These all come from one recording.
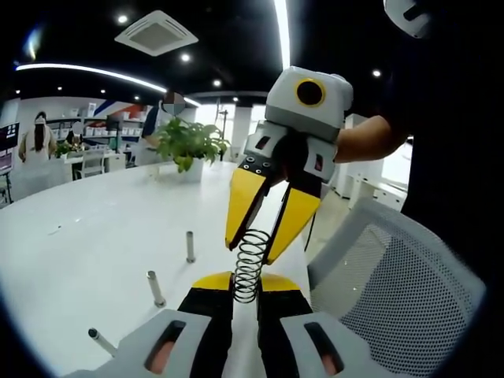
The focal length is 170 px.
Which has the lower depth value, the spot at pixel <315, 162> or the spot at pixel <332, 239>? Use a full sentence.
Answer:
Of the two, the spot at pixel <315, 162> and the spot at pixel <332, 239>, the one nearest the camera is the spot at pixel <315, 162>.
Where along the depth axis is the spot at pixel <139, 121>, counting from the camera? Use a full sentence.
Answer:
The depth of the spot at pixel <139, 121> is 414.0 centimeters.
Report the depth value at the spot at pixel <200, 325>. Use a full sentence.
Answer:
The z-distance from the camera to the spot at pixel <200, 325> is 4.9 centimeters.
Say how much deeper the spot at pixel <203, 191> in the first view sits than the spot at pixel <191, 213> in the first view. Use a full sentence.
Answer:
The offset in depth of the spot at pixel <203, 191> in the first view relative to the spot at pixel <191, 213> in the first view is 22.6 centimeters.
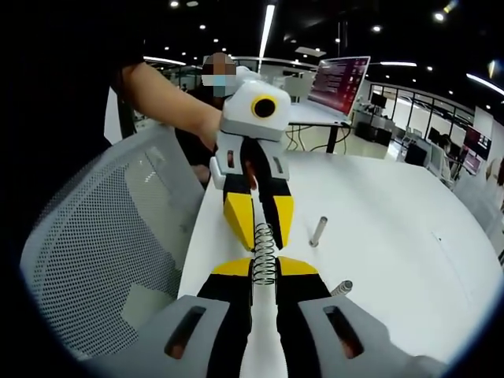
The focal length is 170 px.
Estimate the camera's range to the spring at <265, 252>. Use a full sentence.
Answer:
From the lens, the spring at <265, 252> is about 12.2 centimeters away.
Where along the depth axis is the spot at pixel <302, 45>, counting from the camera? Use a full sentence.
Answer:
The distance from the camera to the spot at pixel <302, 45> is 374.0 centimeters.
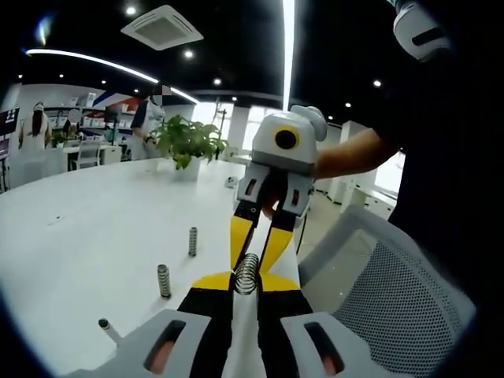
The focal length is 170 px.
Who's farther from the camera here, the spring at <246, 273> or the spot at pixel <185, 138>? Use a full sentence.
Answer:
Of the spring at <246, 273> and the spot at pixel <185, 138>, the one sitting further away is the spot at pixel <185, 138>.
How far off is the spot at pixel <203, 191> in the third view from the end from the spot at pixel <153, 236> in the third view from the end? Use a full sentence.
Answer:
The distance separating the spot at pixel <153, 236> in the third view from the end and the spot at pixel <203, 191> in the third view from the end is roughly 38.0 centimeters.
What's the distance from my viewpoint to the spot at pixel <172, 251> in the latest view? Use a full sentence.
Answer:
The camera depth at the spot at pixel <172, 251> in the latest view is 27.7 centimeters.
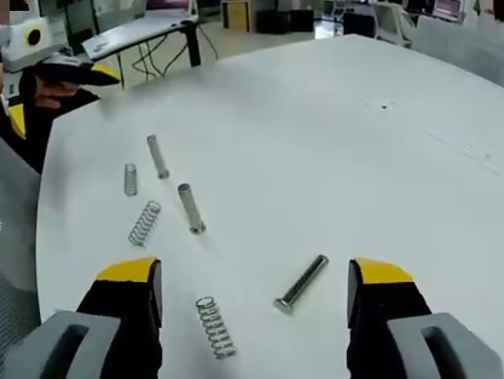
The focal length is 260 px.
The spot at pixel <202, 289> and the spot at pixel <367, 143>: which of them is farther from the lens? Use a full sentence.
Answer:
Comparing the spot at pixel <202, 289> with the spot at pixel <367, 143>, the object at greater depth is the spot at pixel <367, 143>.
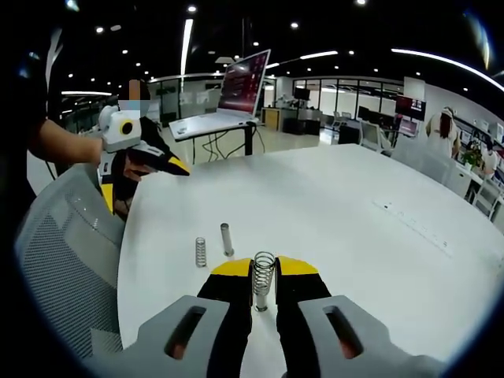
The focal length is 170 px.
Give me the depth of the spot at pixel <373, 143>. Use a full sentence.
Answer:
The camera depth at the spot at pixel <373, 143> is 196.6 centimeters.
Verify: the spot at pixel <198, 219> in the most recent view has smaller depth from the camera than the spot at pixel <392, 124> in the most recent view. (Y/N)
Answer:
Y
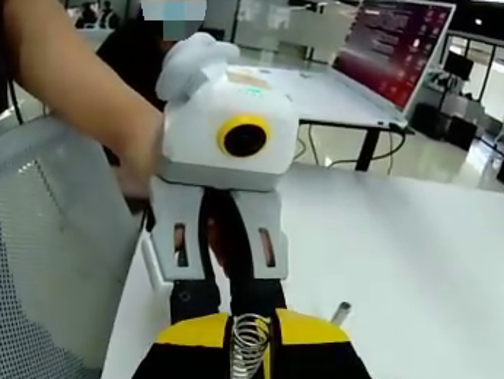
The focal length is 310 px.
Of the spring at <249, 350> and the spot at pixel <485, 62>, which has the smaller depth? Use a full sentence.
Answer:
Comparing the spring at <249, 350> and the spot at pixel <485, 62>, the smaller distance from the camera belongs to the spring at <249, 350>.
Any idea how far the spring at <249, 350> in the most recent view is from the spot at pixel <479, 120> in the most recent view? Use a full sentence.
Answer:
Between the spring at <249, 350> in the most recent view and the spot at pixel <479, 120> in the most recent view, the distance is 612.3 centimeters.
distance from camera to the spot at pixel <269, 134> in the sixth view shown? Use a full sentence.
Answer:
The photo places the spot at pixel <269, 134> in the sixth view shown at a depth of 15.2 centimeters.
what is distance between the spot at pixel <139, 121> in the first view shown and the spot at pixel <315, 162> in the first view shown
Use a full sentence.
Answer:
The vector from the spot at pixel <139, 121> in the first view shown to the spot at pixel <315, 162> in the first view shown has a length of 585.5 centimeters.
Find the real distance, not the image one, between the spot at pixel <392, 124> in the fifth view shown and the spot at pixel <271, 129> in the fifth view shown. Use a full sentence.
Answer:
Going straight from the spot at pixel <392, 124> in the fifth view shown to the spot at pixel <271, 129> in the fifth view shown covers 389.5 centimeters.
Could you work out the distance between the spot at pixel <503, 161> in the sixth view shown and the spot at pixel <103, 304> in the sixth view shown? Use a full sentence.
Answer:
Measured in 3D, the distance from the spot at pixel <503, 161> in the sixth view shown to the spot at pixel <103, 304> in the sixth view shown is 515.1 centimeters.
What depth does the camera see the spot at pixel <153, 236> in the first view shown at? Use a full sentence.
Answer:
From the lens, the spot at pixel <153, 236> in the first view shown is about 31.0 centimeters away.
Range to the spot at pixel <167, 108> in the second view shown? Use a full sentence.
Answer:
The estimated depth of the spot at pixel <167, 108> in the second view shown from the camera is 23.2 centimeters.
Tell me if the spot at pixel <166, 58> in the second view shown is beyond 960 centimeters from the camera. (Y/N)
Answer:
N
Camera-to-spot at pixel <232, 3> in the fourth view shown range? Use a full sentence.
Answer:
The range from the camera to the spot at pixel <232, 3> in the fourth view shown is 416.8 centimeters.
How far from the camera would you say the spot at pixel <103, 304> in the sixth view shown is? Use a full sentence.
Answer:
The photo places the spot at pixel <103, 304> in the sixth view shown at a depth of 27.0 centimeters.
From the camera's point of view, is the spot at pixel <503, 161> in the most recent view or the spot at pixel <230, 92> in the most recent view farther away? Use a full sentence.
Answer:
When the spot at pixel <230, 92> in the most recent view and the spot at pixel <503, 161> in the most recent view are compared by camera distance, the farther is the spot at pixel <503, 161> in the most recent view.
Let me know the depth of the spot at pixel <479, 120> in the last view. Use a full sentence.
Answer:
The estimated depth of the spot at pixel <479, 120> in the last view from the camera is 443.1 centimeters.
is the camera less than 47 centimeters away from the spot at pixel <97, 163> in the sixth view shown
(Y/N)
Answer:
Y
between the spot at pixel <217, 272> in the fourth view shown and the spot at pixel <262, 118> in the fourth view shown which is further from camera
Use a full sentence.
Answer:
When the spot at pixel <217, 272> in the fourth view shown and the spot at pixel <262, 118> in the fourth view shown are compared by camera distance, the farther is the spot at pixel <262, 118> in the fourth view shown.
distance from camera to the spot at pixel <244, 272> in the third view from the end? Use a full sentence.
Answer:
Seen from the camera, the spot at pixel <244, 272> in the third view from the end lies at a depth of 21.4 centimeters.
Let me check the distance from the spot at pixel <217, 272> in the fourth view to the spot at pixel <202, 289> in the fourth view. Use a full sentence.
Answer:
The 3D distance between the spot at pixel <217, 272> in the fourth view and the spot at pixel <202, 289> in the fourth view comes to 2.1 centimeters.
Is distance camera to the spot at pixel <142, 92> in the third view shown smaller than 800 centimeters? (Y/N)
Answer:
Y
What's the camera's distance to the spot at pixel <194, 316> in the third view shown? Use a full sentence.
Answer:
The camera sees the spot at pixel <194, 316> in the third view shown at a depth of 5.1 centimeters.
